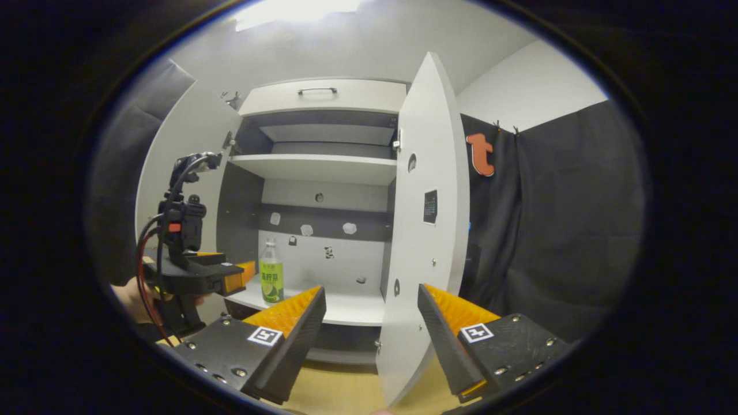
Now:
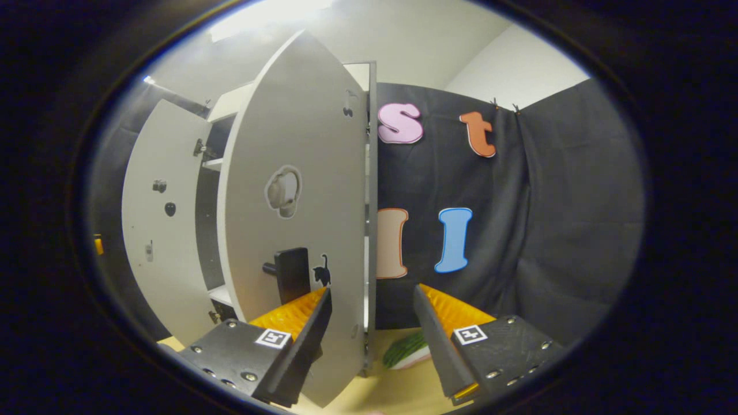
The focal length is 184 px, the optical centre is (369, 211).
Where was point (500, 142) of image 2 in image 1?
[499, 162]
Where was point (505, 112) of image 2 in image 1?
[505, 134]
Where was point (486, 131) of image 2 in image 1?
[488, 152]
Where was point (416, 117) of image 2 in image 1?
hidden
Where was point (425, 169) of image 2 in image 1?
hidden
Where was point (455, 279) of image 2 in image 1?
hidden
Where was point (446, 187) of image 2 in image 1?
hidden
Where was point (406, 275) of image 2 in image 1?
hidden
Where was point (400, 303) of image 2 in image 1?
hidden
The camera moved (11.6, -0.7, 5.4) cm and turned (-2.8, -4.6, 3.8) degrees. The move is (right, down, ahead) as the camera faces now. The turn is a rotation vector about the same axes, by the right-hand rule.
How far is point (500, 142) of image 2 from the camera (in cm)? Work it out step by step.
Match in image 1: (499, 162)
Lens distortion: too large to triangulate
Depth by eye: about 68.0 cm
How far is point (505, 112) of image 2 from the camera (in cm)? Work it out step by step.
Match in image 1: (505, 134)
Lens distortion: too large to triangulate
Depth by eye: about 66.8 cm
